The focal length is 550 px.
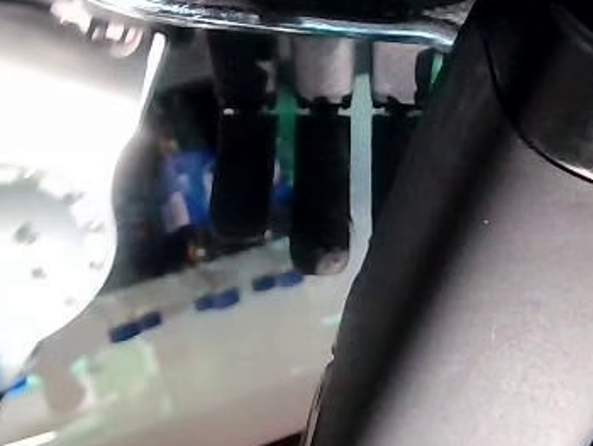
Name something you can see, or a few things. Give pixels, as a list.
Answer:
- chrome handle wire (310, 27)

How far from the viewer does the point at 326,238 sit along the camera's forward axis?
0.540 ft

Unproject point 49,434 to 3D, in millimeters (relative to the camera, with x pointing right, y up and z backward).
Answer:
(-249, -216, -648)

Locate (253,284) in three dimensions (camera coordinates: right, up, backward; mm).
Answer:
(-44, -67, -638)

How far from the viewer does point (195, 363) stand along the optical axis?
0.647 metres

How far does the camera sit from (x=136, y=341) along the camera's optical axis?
642 millimetres

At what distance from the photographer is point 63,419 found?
647 millimetres

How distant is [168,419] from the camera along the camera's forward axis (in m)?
0.651

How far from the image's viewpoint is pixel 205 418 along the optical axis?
653 millimetres

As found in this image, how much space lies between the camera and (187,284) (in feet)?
2.084

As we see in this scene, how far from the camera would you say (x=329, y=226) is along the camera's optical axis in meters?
0.164

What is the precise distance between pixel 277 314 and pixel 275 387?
0.080m

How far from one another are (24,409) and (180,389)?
15.4 centimetres
